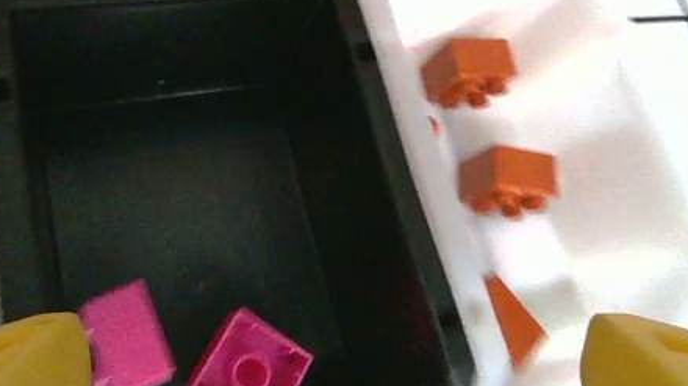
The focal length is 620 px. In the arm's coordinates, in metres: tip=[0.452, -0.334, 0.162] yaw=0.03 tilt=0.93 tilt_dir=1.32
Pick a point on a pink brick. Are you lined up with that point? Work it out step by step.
Pink brick: at (252, 369)
Going straight down, the gripper lands at: (198, 370)
Error right in the picture ≈ 0.019 m
Error up in the picture ≈ 0.000 m
Picture right, in the arm's axes = (cos(yaw), sin(yaw)) = (cos(0.03), sin(0.03)) = (1.000, 0.030)
Picture up, in the arm's axes = (-sin(yaw), cos(yaw)) = (-0.030, 1.000)
Move = error right * picture right + error up * picture up = 0.019 * (1.000, 0.030) + 0.000 * (-0.030, 1.000) = (0.019, 0.001) m
Target = tip + move = (0.452, -0.334) + (0.019, 0.001) = (0.471, -0.333) m
Length of the move = sqrt(0.019^2 + 0.001^2) = 0.019 m
Lined up (within 0.02 m)? 0.019 < 0.02, so yes
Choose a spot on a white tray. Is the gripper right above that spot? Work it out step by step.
White tray: at (619, 244)
Going straight down, the gripper lands at: (198, 370)
Error right in the picture ≈ 0.172 m
Error up in the picture ≈ 0.050 m
Picture right, in the arm's axes = (cos(yaw), sin(yaw)) = (cos(0.03), sin(0.03)) = (1.000, 0.030)
Picture up, in the arm's axes = (-sin(yaw), cos(yaw)) = (-0.030, 1.000)
Move = error right * picture right + error up * picture up = 0.172 * (1.000, 0.030) + 0.050 * (-0.030, 1.000) = (0.170, 0.055) m
Target = tip + move = (0.452, -0.334) + (0.170, 0.055) = (0.622, -0.279) m
Length of the move = sqrt(0.170^2 + 0.055^2) = 0.179 m
Lined up (within 0.02 m)? 0.179 >= 0.02, so no
